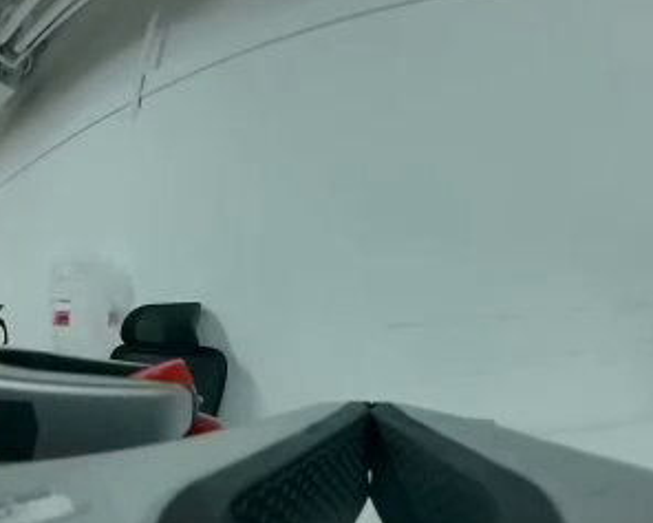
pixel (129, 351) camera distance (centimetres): 113
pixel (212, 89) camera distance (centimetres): 126
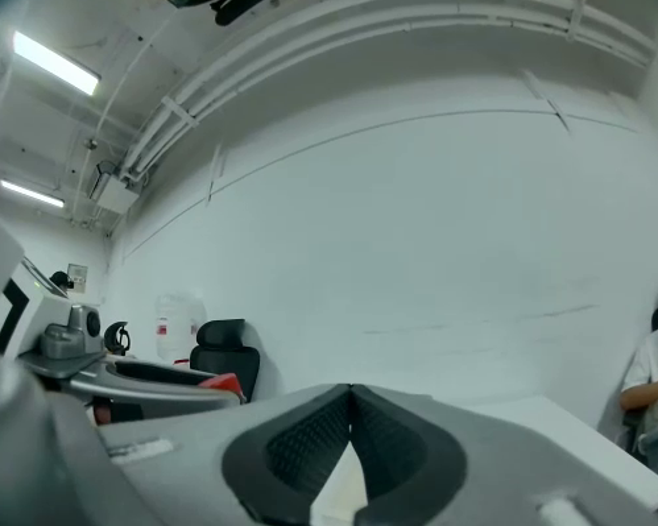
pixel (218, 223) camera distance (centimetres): 136
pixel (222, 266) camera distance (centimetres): 123
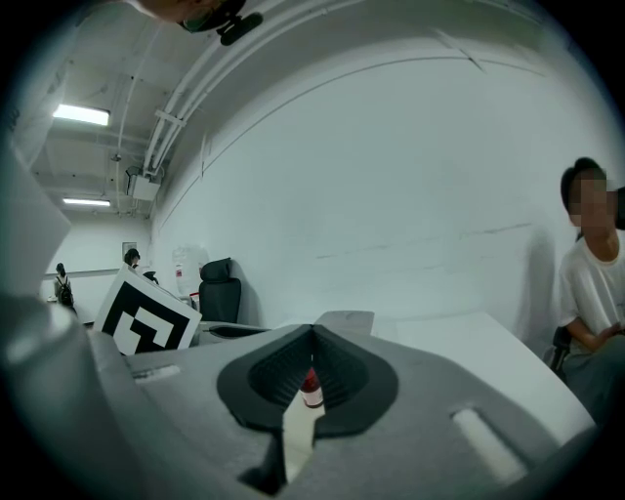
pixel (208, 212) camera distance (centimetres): 116
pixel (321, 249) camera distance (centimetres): 69
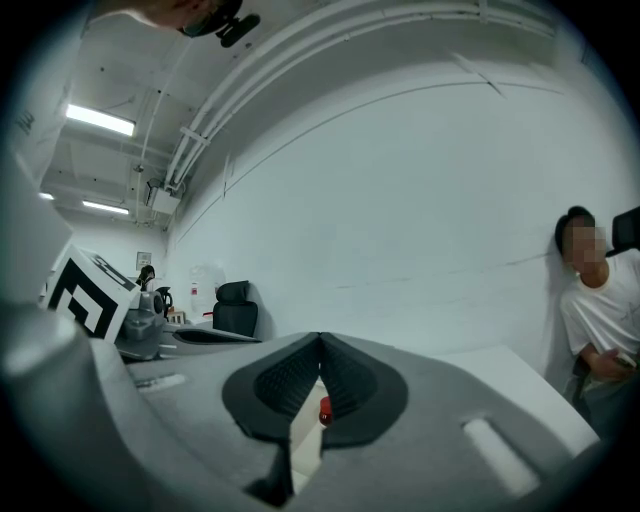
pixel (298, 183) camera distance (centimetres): 89
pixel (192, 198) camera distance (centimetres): 221
